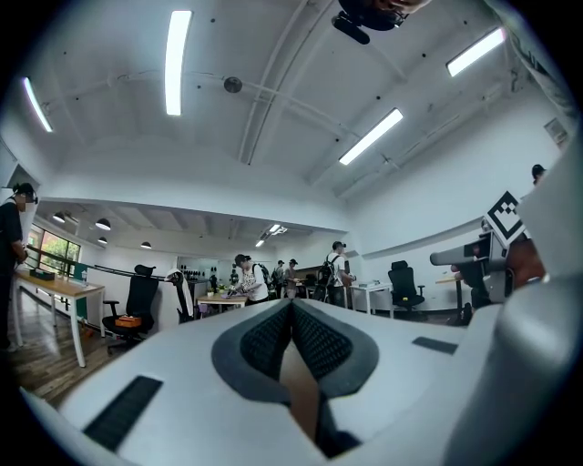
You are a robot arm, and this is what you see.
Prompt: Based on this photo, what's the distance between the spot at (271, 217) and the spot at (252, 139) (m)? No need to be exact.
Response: 1.5 meters.

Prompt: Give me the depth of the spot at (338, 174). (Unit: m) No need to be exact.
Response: 3.1 meters.

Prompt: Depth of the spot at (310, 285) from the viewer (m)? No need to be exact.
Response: 4.6 meters.

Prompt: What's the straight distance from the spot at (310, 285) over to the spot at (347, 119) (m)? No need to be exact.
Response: 4.7 meters.

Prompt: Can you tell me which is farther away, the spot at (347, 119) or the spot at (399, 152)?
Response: The spot at (399, 152).

